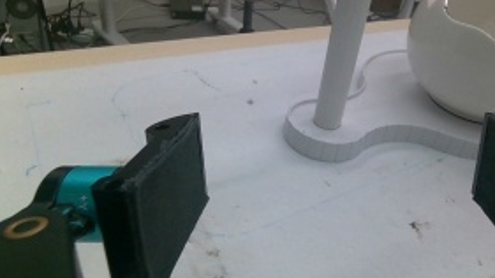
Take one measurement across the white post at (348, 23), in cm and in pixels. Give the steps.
True span ≈ 1.8 cm
Opposite edges: (333, 20), (362, 27)
Span in pixels = √((362 − 333)² + (27 − 20)²) = 30 px
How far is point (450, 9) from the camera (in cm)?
31.9
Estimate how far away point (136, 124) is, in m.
0.258
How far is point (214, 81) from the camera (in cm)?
32.0
